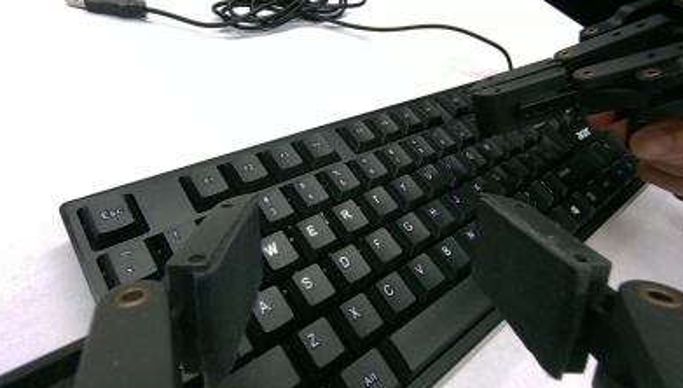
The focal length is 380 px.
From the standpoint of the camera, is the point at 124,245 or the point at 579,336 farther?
the point at 124,245

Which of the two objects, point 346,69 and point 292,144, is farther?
point 346,69

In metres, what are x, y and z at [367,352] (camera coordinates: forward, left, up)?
(0.136, -0.009, -0.057)

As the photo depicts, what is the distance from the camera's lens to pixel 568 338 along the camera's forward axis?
71 millimetres

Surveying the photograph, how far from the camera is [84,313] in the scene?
13.5 cm

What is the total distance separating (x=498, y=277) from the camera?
0.306 ft

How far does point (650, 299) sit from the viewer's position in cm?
6.3

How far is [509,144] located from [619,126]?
2.51 inches

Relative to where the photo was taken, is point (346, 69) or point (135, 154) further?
point (346, 69)

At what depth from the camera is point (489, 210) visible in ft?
0.310

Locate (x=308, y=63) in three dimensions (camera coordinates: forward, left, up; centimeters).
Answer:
(27.2, 2.4, 9.4)

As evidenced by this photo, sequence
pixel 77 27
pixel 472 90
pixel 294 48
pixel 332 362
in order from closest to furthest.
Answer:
pixel 332 362
pixel 472 90
pixel 77 27
pixel 294 48

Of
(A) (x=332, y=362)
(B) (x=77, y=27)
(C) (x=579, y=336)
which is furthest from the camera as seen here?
(B) (x=77, y=27)

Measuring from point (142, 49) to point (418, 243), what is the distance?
0.202 m

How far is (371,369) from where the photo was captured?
0.438 feet

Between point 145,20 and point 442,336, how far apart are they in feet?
0.862

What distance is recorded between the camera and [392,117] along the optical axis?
22.2 cm

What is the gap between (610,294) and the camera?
0.225 feet

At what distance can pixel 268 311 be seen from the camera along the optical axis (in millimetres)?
134

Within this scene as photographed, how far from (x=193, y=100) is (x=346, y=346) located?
0.161 m

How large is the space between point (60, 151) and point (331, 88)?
0.527ft

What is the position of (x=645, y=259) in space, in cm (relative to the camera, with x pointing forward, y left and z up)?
(24.4, -19.6, -4.2)

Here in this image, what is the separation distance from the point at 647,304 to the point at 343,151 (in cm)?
15.0
